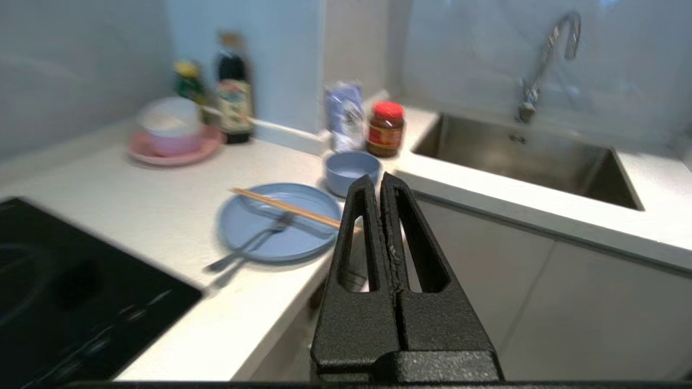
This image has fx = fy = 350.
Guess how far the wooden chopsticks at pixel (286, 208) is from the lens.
That's 23.2 in.
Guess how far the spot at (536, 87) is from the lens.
That's 44.1 in.
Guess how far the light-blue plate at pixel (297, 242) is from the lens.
That's 21.7 in.
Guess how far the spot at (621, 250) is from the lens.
That's 26.7 in.
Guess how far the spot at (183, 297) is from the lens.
That's 17.9 in.
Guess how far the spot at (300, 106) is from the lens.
That's 32.3 in.
